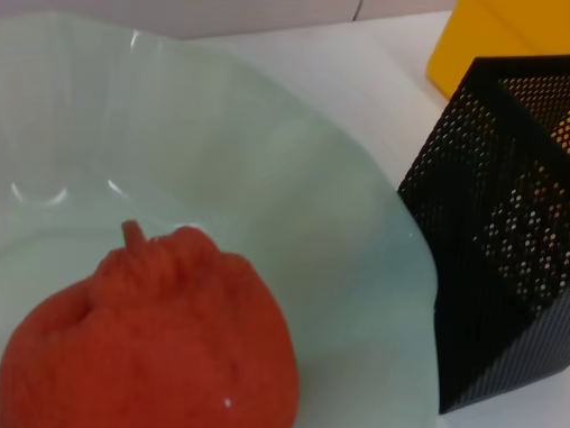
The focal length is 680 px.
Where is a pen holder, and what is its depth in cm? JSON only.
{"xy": [515, 246], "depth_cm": 21.7}
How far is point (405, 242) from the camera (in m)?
0.243
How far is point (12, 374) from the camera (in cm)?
18.4
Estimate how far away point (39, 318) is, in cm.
19.3
